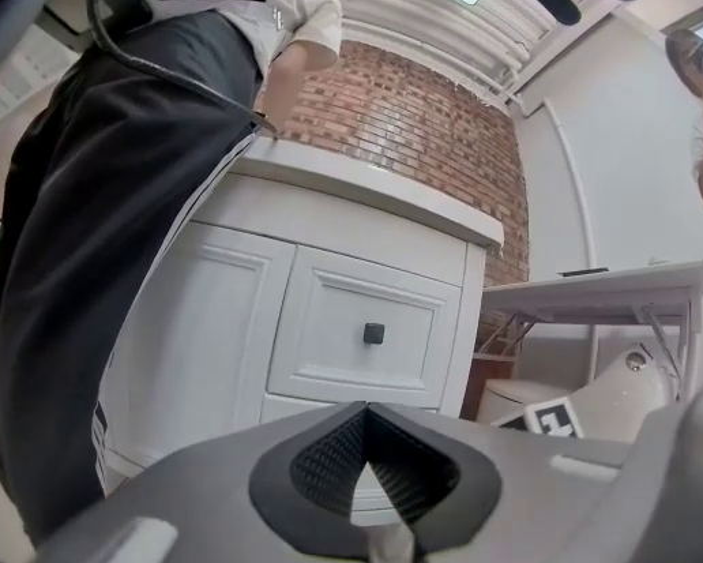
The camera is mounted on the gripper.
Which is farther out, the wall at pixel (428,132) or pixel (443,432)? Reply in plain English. Between the wall at pixel (428,132) and pixel (443,432), the object deeper in the scene is the wall at pixel (428,132).
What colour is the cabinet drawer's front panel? White
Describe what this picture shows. A gripper points towards a cabinet in a room while a person stands beside it on the left, with a hand near the countertop.
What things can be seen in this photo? A gripper, a person in dark trousers, a cabinet with a drawer, a brick-patterned wall, a table, pipes and a black-and-white marker.
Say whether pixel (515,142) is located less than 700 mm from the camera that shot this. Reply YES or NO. NO
